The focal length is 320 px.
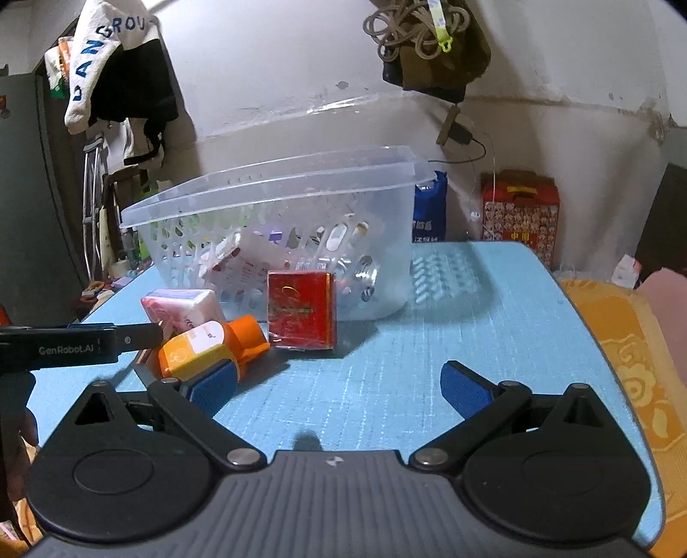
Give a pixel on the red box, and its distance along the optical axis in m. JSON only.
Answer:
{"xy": [301, 308], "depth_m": 0.227}

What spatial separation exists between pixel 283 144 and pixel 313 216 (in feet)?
3.05

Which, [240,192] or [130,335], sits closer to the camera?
[130,335]

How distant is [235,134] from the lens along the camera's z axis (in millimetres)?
1038

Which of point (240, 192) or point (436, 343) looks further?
point (436, 343)

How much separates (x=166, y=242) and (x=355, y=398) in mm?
205

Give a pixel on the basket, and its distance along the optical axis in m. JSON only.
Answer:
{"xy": [274, 184], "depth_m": 0.202}

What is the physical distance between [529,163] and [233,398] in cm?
102.3

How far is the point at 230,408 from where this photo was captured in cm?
19.8

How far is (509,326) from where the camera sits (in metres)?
0.23

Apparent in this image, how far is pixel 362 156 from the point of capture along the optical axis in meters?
0.35

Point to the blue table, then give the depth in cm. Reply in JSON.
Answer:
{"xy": [493, 326], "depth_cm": 23.8}

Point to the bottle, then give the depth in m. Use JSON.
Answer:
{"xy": [211, 348], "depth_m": 0.196}

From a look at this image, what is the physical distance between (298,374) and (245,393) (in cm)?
4.1

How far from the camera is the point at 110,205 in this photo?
1.29m

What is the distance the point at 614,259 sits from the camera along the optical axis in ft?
2.78

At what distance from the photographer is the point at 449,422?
16.8 cm

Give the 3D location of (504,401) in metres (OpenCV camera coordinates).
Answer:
(0.045, 0.032, 0.076)

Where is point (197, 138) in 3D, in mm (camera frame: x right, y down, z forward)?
(-566, -588, 1083)

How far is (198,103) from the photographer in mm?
1009
